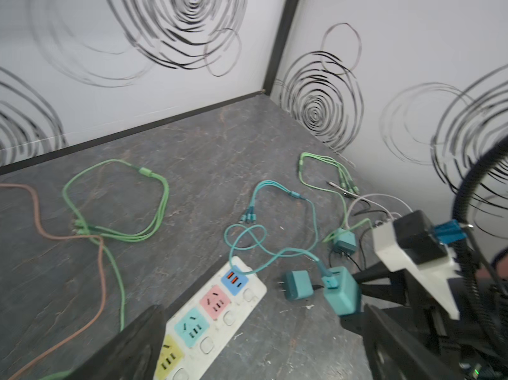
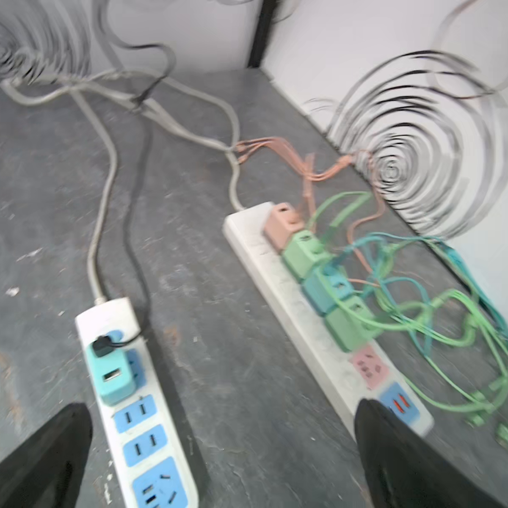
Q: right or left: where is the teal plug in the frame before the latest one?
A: Right.
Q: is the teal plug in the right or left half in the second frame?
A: Left.
